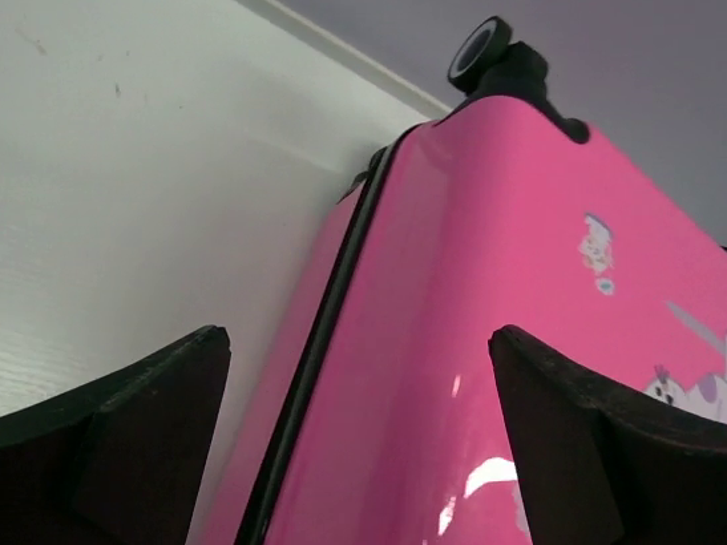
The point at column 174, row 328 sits 36.4 centimeters from the camera.
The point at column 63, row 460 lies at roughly 7.6 centimeters from the camera.
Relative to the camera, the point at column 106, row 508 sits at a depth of 8.8 centimeters.
